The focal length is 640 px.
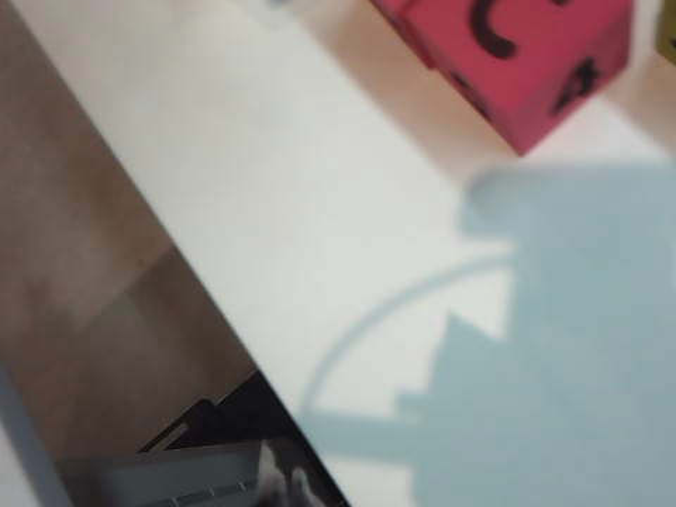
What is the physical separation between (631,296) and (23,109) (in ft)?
4.803

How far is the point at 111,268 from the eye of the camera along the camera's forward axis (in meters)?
1.276

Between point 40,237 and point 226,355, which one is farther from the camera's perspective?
point 40,237

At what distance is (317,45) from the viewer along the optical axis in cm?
28.2

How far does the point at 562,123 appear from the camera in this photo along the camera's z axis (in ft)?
0.785

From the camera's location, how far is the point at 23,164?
54.81 inches

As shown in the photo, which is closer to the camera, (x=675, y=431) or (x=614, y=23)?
(x=614, y=23)

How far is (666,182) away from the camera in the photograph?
0.736 feet

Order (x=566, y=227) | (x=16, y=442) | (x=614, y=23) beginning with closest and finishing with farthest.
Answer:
(x=614, y=23) < (x=566, y=227) < (x=16, y=442)

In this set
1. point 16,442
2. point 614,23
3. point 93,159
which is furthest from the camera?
point 93,159

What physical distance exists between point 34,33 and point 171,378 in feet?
3.061

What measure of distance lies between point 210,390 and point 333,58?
3.196 ft

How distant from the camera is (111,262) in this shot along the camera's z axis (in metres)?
1.277

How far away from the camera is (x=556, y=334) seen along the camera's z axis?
0.758ft

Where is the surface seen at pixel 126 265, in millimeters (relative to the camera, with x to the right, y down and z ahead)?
(-415, 23, 1264)

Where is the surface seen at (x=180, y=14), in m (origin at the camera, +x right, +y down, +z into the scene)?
(-0.076, -0.116, 0.312)

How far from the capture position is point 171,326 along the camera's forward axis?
1211 mm

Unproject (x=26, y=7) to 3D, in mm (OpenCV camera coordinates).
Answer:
(-170, -134, 351)

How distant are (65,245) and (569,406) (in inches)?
50.11

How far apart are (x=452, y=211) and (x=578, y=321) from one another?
6.2 centimetres

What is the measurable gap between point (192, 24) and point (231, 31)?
23 millimetres

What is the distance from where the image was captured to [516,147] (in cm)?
23.2

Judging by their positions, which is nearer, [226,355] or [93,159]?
[226,355]
